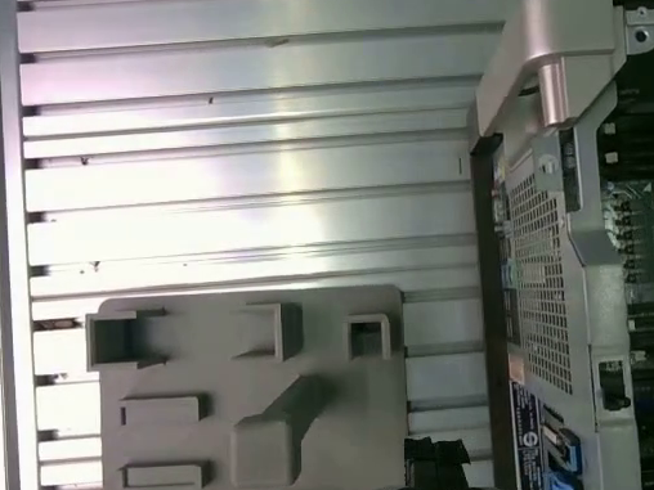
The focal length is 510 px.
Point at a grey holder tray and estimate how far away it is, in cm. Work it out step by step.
Pixel: (211, 371)
Endpoints: (102, 436), (406, 415)
Size in pixels = sqrt((406 - 102)^2 + (436 - 415)^2) = 305 px
Physical size ≈ 21.6 cm
Depth = focal length * physical size / size in pixels = 510 * 21.6 / 305 = 36.1 cm
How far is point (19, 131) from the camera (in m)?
0.371
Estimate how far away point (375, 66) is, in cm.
37.9
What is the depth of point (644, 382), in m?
0.357
